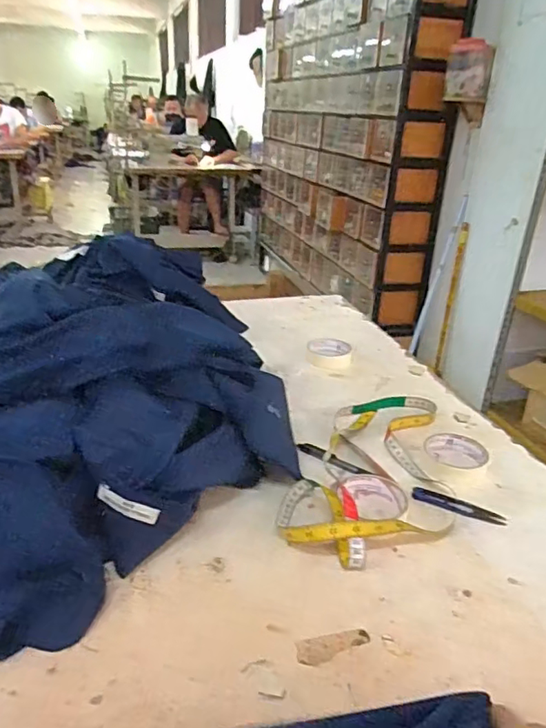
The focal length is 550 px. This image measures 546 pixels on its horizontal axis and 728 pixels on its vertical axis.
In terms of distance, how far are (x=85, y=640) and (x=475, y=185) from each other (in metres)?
2.010

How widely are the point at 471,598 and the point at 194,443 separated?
315mm

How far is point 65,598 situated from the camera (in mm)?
488

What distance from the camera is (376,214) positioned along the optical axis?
2350mm

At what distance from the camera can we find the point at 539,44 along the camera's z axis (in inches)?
66.00

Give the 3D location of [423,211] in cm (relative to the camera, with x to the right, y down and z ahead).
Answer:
(63.1, -64.0, 229.7)

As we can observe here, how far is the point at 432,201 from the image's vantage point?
90.11 inches

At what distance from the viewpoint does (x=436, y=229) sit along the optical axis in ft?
7.592

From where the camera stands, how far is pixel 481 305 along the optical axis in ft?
6.590

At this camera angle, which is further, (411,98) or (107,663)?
(411,98)

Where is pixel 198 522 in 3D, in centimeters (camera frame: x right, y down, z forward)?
(-8.3, 17.5, 60.8)

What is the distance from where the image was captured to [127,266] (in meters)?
1.024

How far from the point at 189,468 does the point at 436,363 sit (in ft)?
6.064

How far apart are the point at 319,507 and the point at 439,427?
258 mm

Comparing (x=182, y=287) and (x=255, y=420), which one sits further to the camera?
(x=182, y=287)

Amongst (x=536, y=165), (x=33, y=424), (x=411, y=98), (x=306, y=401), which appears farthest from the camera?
(x=411, y=98)

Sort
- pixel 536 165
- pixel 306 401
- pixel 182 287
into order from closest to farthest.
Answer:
pixel 306 401, pixel 182 287, pixel 536 165

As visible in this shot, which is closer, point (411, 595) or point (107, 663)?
point (107, 663)

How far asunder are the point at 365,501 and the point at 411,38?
194.2 centimetres

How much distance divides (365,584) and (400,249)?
6.394ft

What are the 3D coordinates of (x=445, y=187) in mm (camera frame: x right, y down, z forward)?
(701, -718, 2227)

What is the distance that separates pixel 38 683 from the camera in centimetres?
43.8

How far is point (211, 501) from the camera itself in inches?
24.98
